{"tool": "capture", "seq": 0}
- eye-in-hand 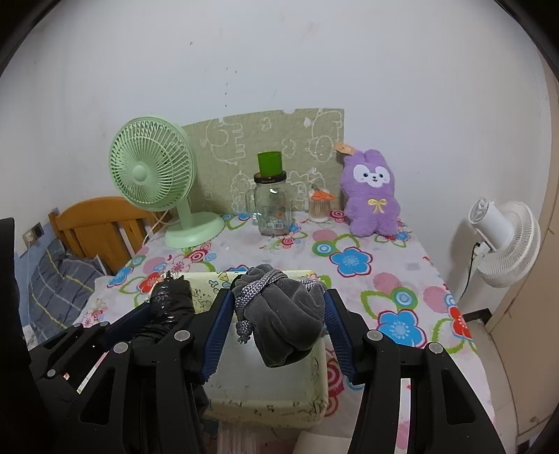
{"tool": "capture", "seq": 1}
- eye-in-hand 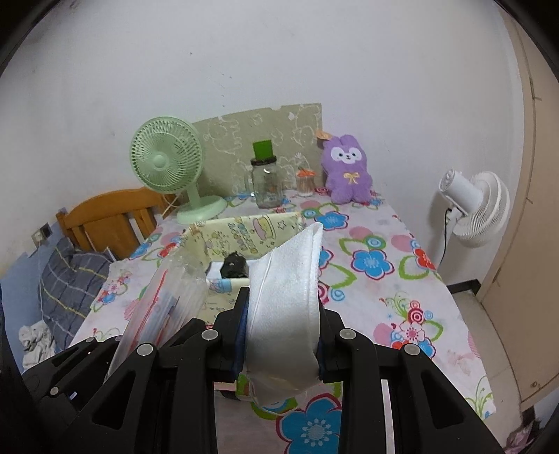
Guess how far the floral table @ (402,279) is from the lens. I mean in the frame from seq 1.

31.4 centimeters

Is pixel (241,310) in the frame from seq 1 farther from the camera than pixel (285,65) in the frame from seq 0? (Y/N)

N

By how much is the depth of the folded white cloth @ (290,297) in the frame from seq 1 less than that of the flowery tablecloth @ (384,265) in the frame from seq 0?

28.4 centimeters

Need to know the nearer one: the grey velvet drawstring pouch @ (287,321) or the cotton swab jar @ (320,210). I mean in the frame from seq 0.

the grey velvet drawstring pouch

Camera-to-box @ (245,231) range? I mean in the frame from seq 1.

36.3 centimeters

